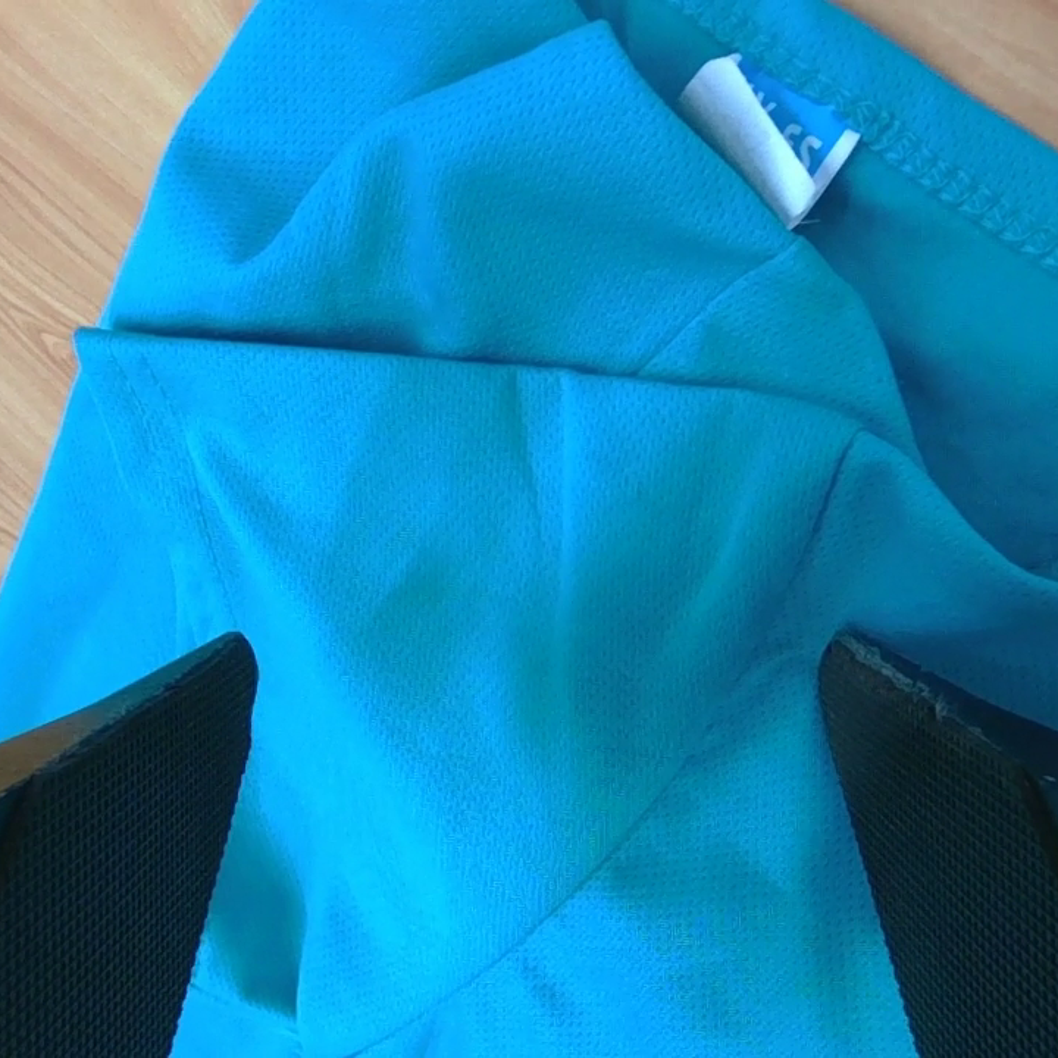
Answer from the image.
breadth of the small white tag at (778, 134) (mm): 13
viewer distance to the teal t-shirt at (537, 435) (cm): 15
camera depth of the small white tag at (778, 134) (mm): 135
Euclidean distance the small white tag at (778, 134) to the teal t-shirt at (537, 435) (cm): 6
